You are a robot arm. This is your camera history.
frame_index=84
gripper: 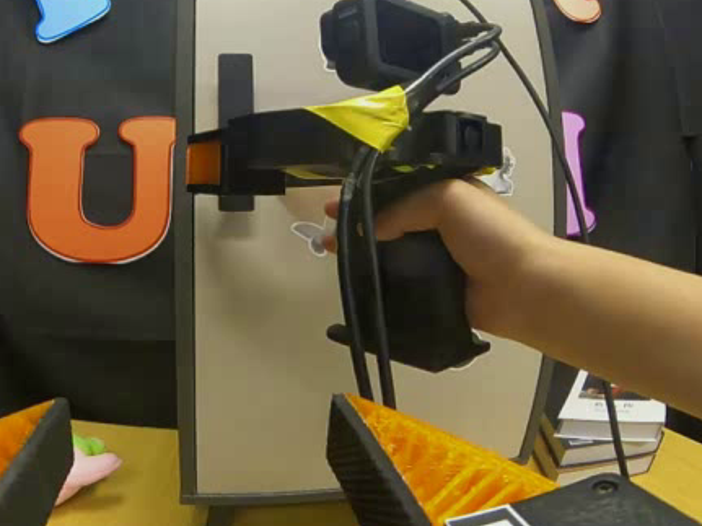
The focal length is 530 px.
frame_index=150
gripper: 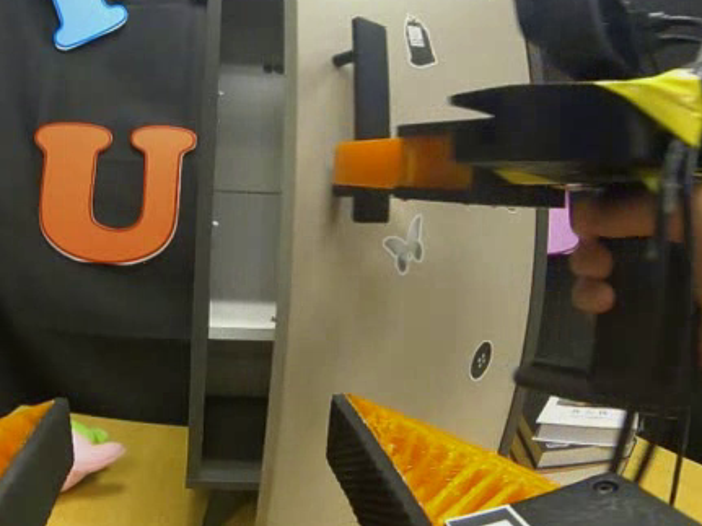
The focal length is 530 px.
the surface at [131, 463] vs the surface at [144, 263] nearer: the surface at [131, 463]
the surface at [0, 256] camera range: 89.5 cm
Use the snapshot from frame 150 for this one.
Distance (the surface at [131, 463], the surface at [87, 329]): 33.1 cm
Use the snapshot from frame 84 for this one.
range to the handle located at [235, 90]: 42.0 cm
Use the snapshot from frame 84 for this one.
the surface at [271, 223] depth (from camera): 46.3 cm
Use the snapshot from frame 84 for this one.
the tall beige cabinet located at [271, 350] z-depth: 47.6 cm
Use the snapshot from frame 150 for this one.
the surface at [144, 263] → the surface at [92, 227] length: 13.5 cm
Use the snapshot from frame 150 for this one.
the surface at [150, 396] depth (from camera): 101.1 cm
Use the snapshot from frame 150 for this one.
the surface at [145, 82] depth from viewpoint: 92.2 cm
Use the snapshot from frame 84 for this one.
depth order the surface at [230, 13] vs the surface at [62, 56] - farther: the surface at [62, 56]
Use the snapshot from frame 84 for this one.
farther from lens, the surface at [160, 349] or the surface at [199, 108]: the surface at [160, 349]
